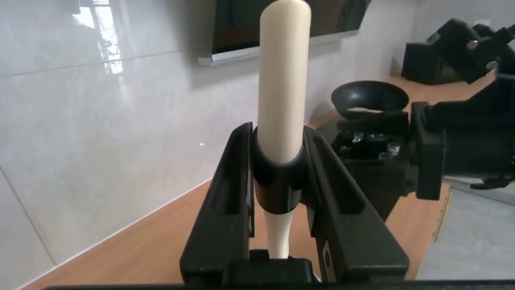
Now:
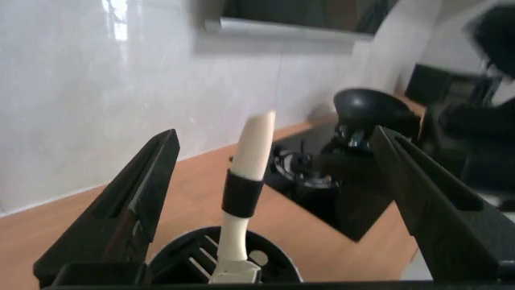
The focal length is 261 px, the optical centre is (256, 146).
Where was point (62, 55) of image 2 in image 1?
[80, 118]
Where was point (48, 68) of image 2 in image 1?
[71, 132]
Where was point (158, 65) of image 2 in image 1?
[163, 106]
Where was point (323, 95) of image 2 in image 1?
[321, 95]
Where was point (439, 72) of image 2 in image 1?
[431, 48]
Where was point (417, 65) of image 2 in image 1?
[408, 45]
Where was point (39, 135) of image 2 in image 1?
[72, 191]
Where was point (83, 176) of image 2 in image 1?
[115, 218]
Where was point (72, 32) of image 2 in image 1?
[85, 96]
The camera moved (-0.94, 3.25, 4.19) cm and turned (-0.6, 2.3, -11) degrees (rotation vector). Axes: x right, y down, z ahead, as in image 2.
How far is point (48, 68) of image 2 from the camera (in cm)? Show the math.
Match in image 1: (71, 132)
Lens distortion: small
Corrected for the turn = (71, 132) rotated by (0.6, -2.3, 11) degrees = (61, 92)
Parallax in y = 92 - 68 = 24 px
Pixels from centre = 92 - 146 = -54 px
Depth = (focal length * move down - pixels from centre * move ahead) / parallax = (261 * 3.25 - (-54) * 4.19) / 24 = (848.25 - (-226.26)) / 24 = 1074.51 / 24 = 44.8 cm
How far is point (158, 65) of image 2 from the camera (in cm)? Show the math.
Match in image 1: (163, 106)
Lens distortion: small
Corrected for the turn = (163, 106) rotated by (0.6, -2.3, 11) degrees = (161, 84)
Parallax in y = 84 - 65 = 19 px
Pixels from centre = 84 - 146 = -62 px
Depth = (focal length * move down - pixels from centre * move ahead) / parallax = (261 * 3.25 - (-62) * 4.19) / 19 = (848.25 - (-259.78)) / 19 = 1108.03 / 19 = 58.3 cm
